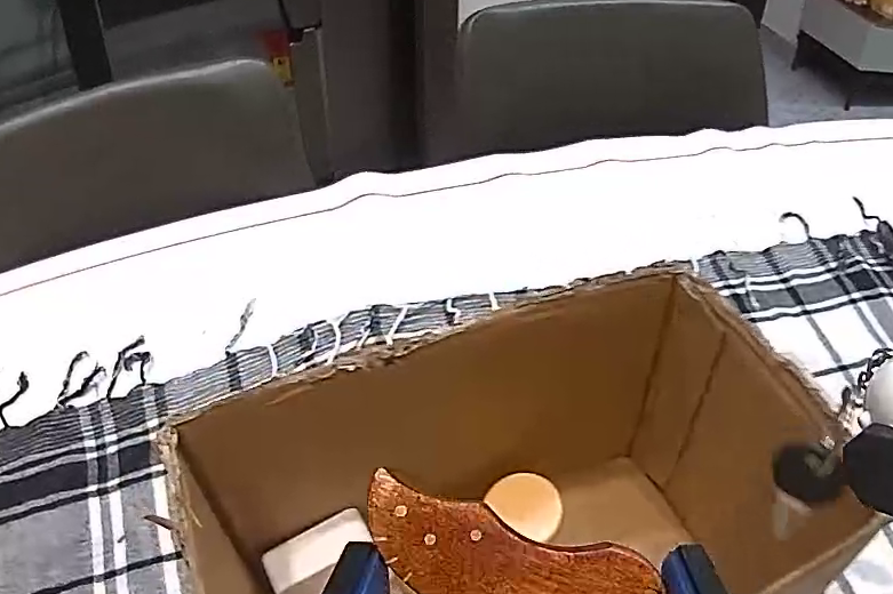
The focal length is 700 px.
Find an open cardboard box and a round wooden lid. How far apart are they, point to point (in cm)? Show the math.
Open cardboard box: pixel (716, 363), depth ≈ 31.0 cm
Round wooden lid: pixel (527, 503), depth ≈ 33.8 cm
Offset in the image plane ≈ 10.8 cm
Depth offset = 33.8 - 31.0 = 2.8 cm
Distance = √(offset in the image plane² + depth offset²) = √(10.8² + 2.8²) = 11.2 cm
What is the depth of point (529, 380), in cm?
31.7
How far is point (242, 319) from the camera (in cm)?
47.5
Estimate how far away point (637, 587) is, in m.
0.11
